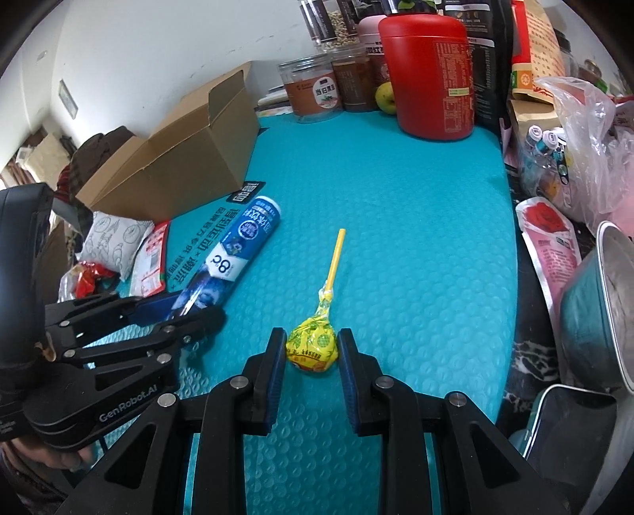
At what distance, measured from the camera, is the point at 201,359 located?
148mm

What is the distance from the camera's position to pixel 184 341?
0.122 m

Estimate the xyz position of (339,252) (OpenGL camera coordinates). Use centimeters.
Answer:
(1.6, 1.1, -14.8)

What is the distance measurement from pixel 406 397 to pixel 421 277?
8.6cm

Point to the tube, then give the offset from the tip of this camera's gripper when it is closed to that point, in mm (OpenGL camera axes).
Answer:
(233, 254), offset (-58, 48, -39)

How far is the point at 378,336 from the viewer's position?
12.5cm

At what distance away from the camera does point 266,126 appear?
0.380 m

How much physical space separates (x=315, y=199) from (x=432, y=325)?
5.73 inches

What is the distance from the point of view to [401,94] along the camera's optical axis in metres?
0.206

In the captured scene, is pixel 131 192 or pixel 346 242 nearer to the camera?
pixel 346 242

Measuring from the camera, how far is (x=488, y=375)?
0.090 m

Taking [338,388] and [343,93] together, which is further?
[343,93]

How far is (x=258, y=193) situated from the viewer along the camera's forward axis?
244 mm

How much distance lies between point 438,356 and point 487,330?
0.032m

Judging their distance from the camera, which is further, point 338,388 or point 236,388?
point 338,388

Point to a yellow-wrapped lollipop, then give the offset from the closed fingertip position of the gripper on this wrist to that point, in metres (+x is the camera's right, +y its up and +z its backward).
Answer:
(313, 347), offset (-0.001, 0.002, 0.023)

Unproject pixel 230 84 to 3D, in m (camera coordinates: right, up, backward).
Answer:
(-0.111, 0.250, -0.243)

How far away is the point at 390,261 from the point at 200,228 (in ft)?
0.646

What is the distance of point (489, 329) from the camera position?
10.3 cm
